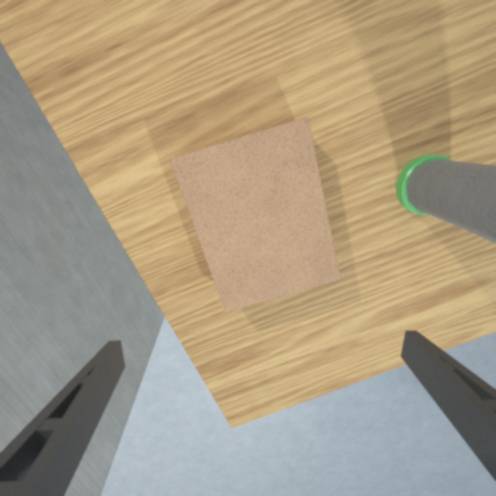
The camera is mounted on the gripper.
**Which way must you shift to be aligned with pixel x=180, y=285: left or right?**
Left

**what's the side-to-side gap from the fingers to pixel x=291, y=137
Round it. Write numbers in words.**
Right by six centimetres

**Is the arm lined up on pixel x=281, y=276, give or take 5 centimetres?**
No

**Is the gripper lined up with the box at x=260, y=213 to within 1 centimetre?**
No

